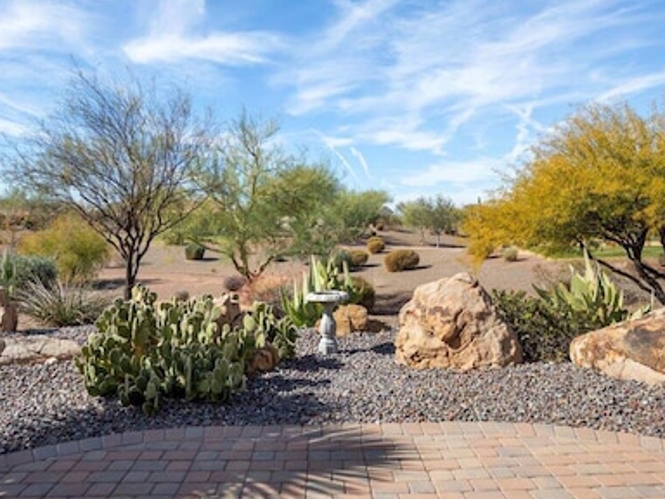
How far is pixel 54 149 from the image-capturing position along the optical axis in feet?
48.5

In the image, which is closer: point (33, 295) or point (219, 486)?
point (219, 486)

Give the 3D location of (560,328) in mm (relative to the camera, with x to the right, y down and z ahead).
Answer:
(2805, 966, 7224)

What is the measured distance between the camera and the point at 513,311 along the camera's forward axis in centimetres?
744

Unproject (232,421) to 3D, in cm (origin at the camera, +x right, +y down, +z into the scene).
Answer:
(-85, 146, 505)

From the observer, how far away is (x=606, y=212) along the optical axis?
12.4 m

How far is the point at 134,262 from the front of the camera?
687 inches

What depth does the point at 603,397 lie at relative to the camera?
5.30 m

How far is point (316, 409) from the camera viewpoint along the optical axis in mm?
5317

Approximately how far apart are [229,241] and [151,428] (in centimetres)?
1445

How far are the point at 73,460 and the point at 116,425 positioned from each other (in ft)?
2.36

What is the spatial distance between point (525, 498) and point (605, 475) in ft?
2.31

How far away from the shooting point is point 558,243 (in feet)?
43.6

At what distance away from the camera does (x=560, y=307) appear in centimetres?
771

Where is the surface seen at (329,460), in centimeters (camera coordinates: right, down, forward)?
(-2, 148, 420)

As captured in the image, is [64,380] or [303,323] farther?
[303,323]

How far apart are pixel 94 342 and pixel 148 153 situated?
1019cm

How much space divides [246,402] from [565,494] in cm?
293

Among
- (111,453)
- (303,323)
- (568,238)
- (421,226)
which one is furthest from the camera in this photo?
(421,226)

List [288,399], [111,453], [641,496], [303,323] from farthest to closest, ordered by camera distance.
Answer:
[303,323] > [288,399] > [111,453] > [641,496]

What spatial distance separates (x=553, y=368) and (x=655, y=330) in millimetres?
1092

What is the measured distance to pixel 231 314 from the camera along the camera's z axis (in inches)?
319
